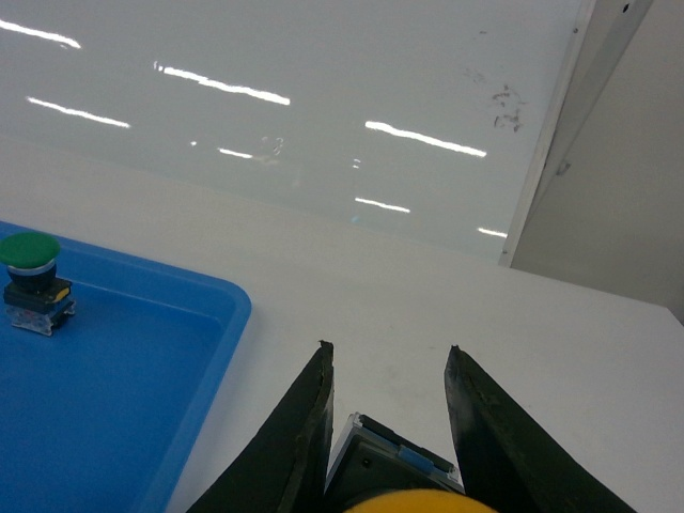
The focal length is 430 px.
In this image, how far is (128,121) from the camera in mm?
580

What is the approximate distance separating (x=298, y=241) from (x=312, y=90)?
208mm

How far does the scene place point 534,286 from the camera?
23.60 inches

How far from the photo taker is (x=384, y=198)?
2.008ft

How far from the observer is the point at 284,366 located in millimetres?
381

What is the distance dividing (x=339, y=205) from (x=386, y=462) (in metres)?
0.534

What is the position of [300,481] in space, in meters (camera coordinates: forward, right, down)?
(0.066, -0.008, 0.033)

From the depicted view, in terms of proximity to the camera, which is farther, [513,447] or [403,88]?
[403,88]

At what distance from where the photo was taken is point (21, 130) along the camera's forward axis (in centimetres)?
58.1

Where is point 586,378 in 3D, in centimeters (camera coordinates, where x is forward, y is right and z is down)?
(47.2, 26.1, 12.3)

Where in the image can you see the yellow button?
(421, 502)

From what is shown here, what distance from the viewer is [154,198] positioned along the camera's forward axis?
54.5 cm

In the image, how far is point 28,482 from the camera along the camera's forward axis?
26.0cm

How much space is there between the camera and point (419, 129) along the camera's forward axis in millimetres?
594

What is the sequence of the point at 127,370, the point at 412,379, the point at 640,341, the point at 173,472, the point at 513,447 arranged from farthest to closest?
the point at 640,341, the point at 412,379, the point at 127,370, the point at 173,472, the point at 513,447

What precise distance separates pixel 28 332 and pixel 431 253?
1.508 feet

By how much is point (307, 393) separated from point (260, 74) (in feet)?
1.880

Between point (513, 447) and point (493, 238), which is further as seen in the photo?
point (493, 238)
